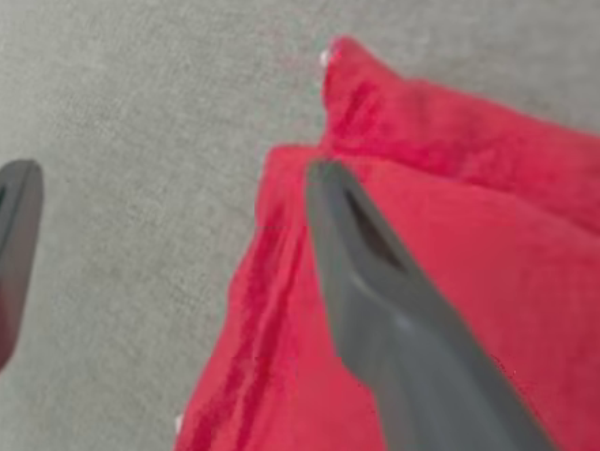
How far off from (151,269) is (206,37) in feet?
0.327

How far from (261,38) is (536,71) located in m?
0.103

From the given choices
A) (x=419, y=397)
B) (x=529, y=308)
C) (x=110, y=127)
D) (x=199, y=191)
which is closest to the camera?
(x=419, y=397)

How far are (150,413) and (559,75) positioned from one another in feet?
0.561

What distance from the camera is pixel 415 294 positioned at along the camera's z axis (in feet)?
0.272

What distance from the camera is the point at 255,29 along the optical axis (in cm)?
25.9

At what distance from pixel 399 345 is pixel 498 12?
0.521 ft

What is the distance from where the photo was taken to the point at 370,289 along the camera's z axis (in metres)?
0.083

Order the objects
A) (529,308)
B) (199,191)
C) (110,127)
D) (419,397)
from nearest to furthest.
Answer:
1. (419,397)
2. (529,308)
3. (199,191)
4. (110,127)

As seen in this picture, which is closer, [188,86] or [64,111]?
[188,86]

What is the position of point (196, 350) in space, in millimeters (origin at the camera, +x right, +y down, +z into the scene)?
(-36, 43, 234)

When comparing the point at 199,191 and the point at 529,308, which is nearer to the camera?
the point at 529,308

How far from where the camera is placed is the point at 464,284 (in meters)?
0.156

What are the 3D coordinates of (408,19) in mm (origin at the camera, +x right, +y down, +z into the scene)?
(36, -68, 225)

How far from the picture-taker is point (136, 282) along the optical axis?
0.846 ft

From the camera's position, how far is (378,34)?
22.8 centimetres

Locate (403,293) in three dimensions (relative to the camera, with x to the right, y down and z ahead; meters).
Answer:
(0.012, 0.008, 0.083)

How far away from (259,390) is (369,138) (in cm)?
7.0

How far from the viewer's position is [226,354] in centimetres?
17.7

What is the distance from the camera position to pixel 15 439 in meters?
0.279

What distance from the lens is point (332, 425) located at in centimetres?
16.4

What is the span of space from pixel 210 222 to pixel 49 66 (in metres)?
0.163
